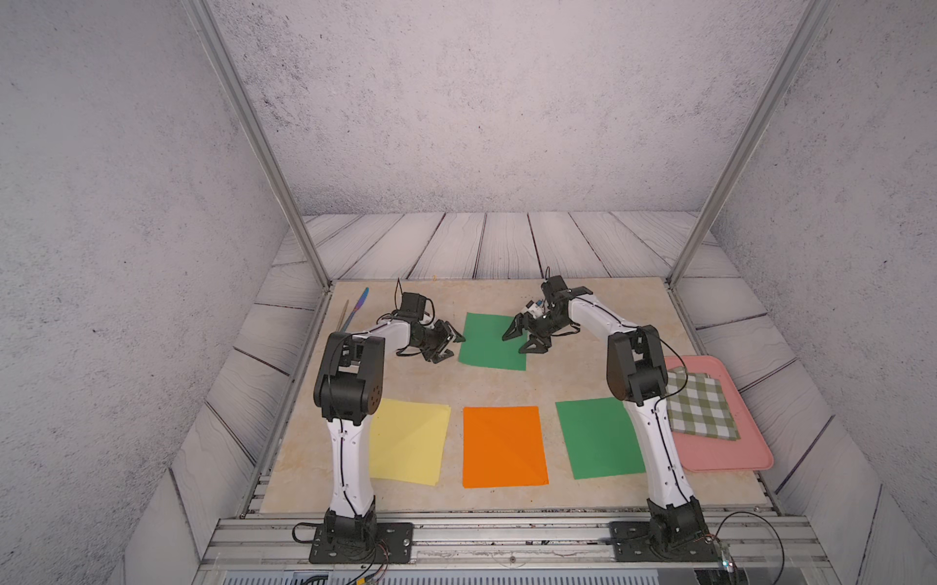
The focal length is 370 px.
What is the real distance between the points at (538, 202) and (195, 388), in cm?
91.8
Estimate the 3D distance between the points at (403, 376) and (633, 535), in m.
0.64
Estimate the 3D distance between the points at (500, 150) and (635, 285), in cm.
64.4
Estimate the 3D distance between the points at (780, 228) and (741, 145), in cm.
23.6
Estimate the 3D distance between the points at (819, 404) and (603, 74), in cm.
82.4
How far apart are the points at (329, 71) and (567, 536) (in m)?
1.11
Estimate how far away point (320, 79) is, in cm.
81.6
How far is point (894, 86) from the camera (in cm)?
59.7
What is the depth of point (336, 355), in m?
0.60
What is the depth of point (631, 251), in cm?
119.0
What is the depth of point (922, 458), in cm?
56.9
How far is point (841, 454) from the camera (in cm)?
69.9
